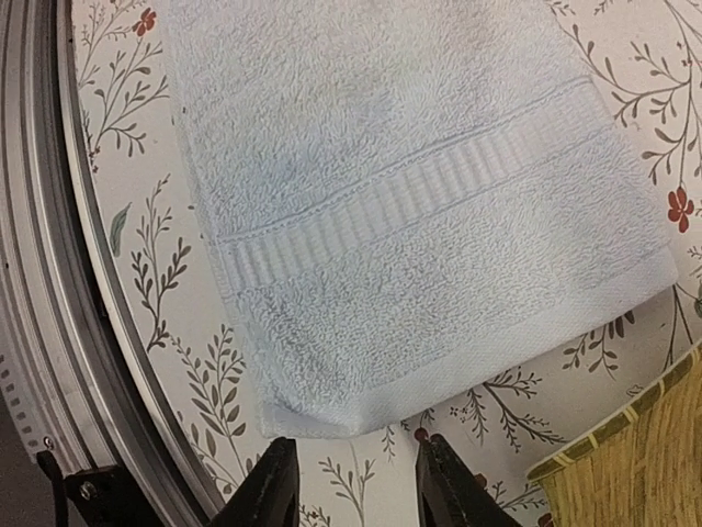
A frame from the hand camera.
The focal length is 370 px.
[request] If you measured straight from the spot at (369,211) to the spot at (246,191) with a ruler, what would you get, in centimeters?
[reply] Close to 5.2 centimeters.
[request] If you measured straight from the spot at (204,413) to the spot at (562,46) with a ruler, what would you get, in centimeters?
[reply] Close to 23.3 centimeters.
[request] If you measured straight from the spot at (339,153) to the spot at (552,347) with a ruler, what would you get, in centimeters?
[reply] Close to 11.5 centimeters.
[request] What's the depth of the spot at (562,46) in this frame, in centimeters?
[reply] Estimated at 12.8 centimeters.
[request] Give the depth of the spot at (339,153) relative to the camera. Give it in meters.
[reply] The depth is 0.144 meters.
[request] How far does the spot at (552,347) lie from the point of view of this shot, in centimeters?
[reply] The camera is 13.2 centimeters from the spot at (552,347).
